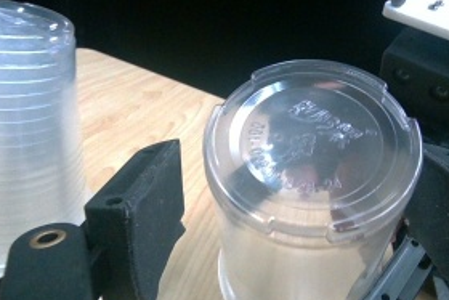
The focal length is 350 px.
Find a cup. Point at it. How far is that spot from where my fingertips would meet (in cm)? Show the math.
Where the fingertips would meet: at (292, 177), depth ≈ 11.4 cm
Cup: at (313, 137), depth ≈ 12.0 cm
Ahead = object depth − fingertip depth = 12.0 − 11.4 = 0.6 cm
Right of the fingertips ≈ 0.8 cm
Down from the fingertips ≈ -1.3 cm
Distance = √(ahead² + right² + down²) = √(0.6² + 0.8² + (-1.3)²) = 1.6 cm
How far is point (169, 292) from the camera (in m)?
0.257
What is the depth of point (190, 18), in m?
1.061
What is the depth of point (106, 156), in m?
0.373
